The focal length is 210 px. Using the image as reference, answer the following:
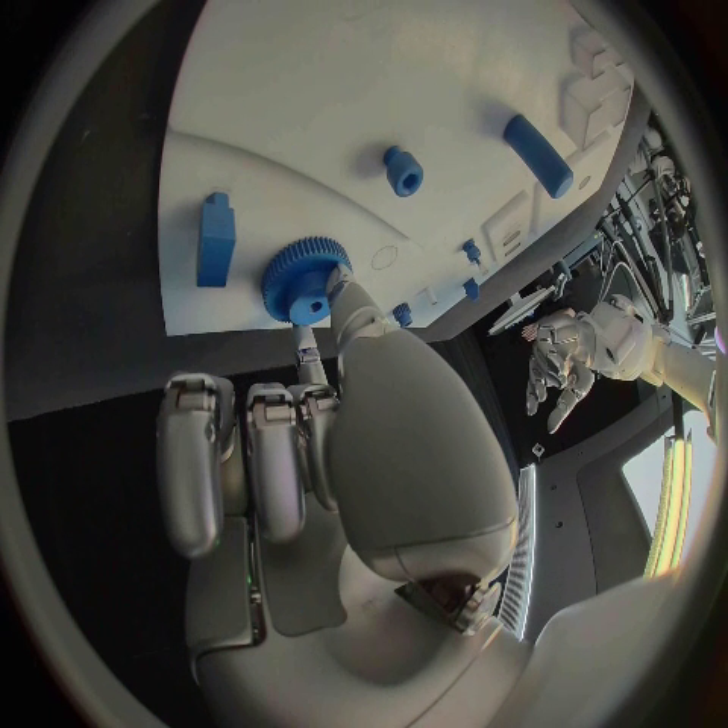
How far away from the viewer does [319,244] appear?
107 millimetres

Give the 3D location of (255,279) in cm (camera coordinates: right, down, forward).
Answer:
(-6.2, -4.0, 11.1)

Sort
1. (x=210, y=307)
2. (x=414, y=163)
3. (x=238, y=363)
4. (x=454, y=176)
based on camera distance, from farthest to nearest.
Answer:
(x=238, y=363)
(x=210, y=307)
(x=454, y=176)
(x=414, y=163)

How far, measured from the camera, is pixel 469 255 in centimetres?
17.7

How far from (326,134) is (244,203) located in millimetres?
44

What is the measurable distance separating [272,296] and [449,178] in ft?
0.380

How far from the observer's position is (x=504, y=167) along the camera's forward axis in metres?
0.085

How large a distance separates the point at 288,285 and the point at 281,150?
7.0 cm

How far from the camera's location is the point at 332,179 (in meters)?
0.069

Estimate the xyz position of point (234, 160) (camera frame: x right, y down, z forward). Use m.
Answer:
(-0.046, -0.061, 0.054)

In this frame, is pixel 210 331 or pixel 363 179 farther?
pixel 210 331

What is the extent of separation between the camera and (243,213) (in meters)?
0.074

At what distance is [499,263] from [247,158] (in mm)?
304

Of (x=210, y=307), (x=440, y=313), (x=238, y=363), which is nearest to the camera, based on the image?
(x=210, y=307)

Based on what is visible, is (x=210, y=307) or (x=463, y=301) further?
(x=463, y=301)

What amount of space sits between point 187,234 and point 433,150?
0.113 metres

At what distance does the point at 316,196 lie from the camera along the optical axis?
8.5 centimetres

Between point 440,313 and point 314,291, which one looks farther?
point 440,313

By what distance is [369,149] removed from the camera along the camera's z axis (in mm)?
62

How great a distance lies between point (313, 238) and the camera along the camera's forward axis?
106 mm

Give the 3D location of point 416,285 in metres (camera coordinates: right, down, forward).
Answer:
(0.063, -0.068, 0.213)

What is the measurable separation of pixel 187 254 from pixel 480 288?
40.9cm

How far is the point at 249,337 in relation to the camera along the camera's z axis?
16.2 centimetres
